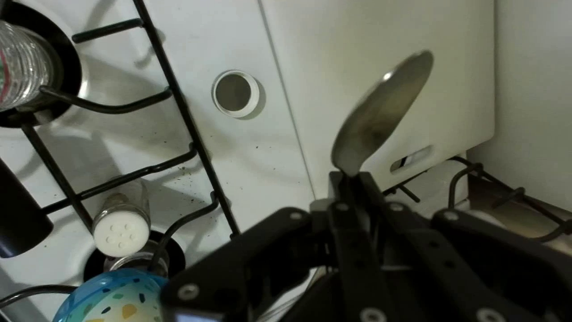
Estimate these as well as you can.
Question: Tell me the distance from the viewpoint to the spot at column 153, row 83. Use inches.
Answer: 12.1 in.

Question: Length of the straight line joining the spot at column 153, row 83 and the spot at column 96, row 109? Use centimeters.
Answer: Looks like 6.6 cm.

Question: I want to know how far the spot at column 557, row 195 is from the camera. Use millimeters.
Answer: It's roughly 435 mm from the lens.

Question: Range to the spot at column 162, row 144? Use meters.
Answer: Close to 0.329 m.

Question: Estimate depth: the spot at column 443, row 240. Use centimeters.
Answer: 10.0 cm.

